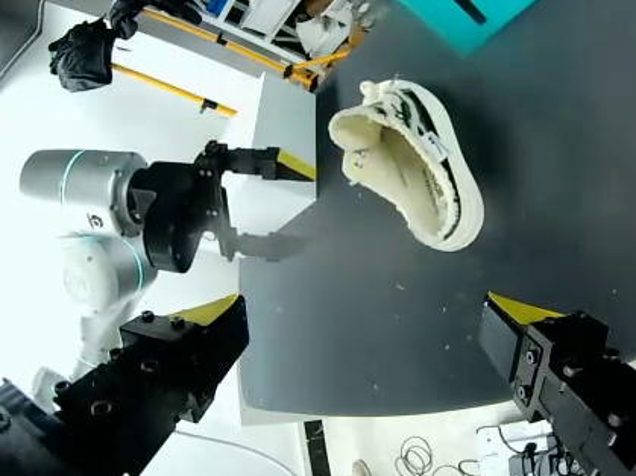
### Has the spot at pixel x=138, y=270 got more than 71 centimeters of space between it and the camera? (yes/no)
no

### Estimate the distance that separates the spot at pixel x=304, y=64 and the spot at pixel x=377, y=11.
approx. 72.7 centimeters

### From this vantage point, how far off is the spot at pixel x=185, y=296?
approx. 158.1 centimeters

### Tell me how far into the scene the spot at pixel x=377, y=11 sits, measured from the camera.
approx. 146.7 centimeters

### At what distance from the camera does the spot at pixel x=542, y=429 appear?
approx. 63.0 centimeters

